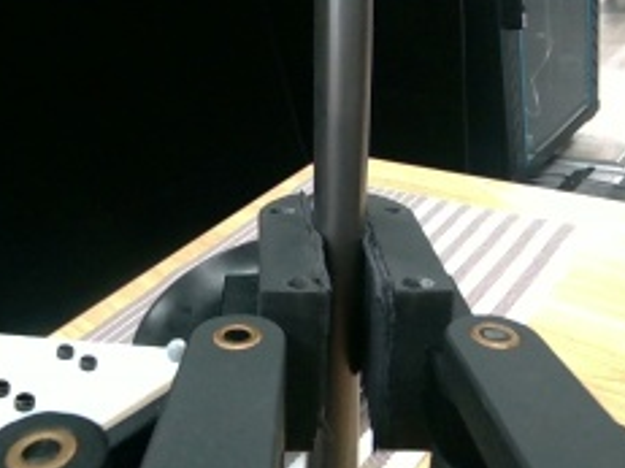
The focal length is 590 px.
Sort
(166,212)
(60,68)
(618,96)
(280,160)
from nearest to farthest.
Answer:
(60,68)
(166,212)
(280,160)
(618,96)

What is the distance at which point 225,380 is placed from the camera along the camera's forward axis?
2.46 inches

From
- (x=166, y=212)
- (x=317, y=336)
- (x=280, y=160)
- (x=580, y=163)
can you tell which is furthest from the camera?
(x=580, y=163)

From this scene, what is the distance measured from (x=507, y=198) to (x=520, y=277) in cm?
11.5

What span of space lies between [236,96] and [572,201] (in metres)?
1.029

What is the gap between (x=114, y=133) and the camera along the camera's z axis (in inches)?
46.79

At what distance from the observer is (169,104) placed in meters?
1.271

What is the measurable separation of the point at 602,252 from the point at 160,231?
1.040 metres

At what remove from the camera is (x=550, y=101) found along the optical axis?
5.815ft

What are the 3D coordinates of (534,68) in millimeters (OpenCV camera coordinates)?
(621, -465, 1661)

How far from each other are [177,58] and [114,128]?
216 millimetres

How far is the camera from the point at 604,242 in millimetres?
454

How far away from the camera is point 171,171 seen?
4.297 feet

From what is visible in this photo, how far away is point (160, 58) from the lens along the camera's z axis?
1234mm

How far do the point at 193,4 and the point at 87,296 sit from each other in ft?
2.208

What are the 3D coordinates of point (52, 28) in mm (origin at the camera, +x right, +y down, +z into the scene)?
(-486, -385, 1057)

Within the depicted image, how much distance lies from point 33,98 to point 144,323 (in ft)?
2.613

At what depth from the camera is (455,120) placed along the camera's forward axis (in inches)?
57.84

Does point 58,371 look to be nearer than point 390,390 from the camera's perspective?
No

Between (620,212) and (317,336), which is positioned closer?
(317,336)

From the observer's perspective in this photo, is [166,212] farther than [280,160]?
No

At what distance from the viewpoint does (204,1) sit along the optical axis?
50.50 inches

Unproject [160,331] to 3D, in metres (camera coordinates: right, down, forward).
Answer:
(-0.115, 0.074, 0.444)
